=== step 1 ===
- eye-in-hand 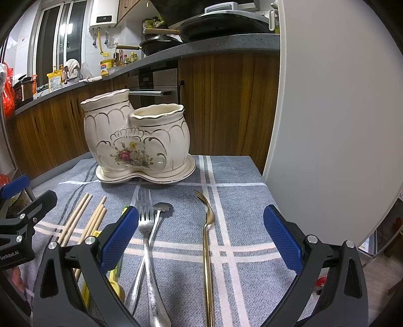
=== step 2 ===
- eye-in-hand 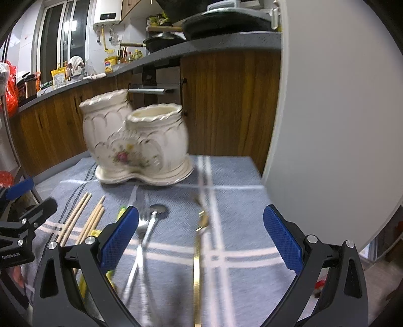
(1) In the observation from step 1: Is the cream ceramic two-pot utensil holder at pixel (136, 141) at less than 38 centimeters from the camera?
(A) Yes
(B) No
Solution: (A)
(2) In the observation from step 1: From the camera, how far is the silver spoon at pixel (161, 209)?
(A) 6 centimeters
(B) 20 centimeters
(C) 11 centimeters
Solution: (B)
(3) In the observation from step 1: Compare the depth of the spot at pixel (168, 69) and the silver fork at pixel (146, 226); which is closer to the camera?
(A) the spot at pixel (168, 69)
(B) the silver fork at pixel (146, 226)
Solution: (B)
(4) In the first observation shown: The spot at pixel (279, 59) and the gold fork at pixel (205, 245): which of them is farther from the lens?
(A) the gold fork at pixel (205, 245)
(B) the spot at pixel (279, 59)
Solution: (B)
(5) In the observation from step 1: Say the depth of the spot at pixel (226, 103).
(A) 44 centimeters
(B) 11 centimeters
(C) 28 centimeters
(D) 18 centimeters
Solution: (A)
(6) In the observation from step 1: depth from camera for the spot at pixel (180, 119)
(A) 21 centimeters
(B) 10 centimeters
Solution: (A)
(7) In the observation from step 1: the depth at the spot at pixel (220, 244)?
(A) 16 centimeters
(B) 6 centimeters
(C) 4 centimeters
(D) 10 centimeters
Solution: (A)
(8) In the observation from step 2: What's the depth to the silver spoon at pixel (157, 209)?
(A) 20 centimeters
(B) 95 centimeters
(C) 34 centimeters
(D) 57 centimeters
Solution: (A)
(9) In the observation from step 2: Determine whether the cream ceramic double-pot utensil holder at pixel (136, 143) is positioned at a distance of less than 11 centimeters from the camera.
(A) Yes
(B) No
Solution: (B)
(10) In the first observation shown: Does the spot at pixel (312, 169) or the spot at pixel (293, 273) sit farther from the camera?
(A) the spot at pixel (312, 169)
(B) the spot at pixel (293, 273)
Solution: (A)
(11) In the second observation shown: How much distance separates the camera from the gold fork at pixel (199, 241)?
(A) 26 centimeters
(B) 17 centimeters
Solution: (B)
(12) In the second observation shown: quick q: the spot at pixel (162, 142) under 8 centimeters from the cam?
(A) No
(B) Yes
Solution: (A)
